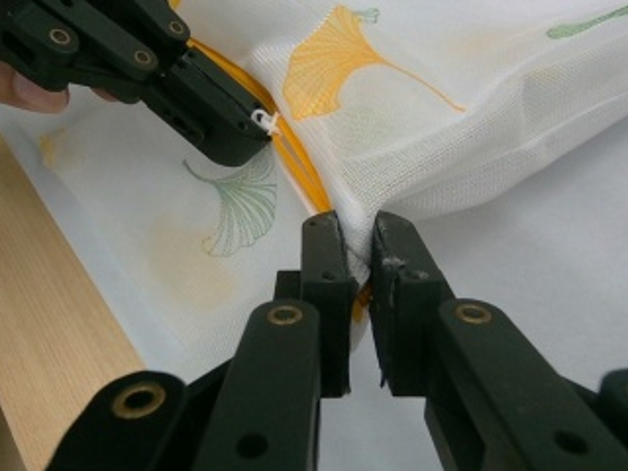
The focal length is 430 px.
- How distant is the surface at (344, 271) from the surface at (79, 367)?
A) 0.081 m B) 0.169 m C) 0.354 m D) 0.039 m
- B)
- Which object has the greater depth, the surface at (344, 271) or the surface at (101, 73)?
A) the surface at (344, 271) B) the surface at (101, 73)
- B)
- The surface at (538, 261) — depth?
A) 0.254 m B) 0.150 m
- B)
- Range to the surface at (201, 242)?
A) 0.190 m B) 0.126 m C) 0.285 m
- A)
- depth from camera for the surface at (338, 283)
A) 0.159 m B) 0.076 m C) 0.036 m D) 0.335 m
- B)
- What distance separates the surface at (79, 367) from the camera?
A) 0.195 m B) 0.322 m
- A)
- Not the pixel distance, the real one: how far is the surface at (101, 73) from the surface at (338, 283)?
A) 0.059 m B) 0.101 m
- B)
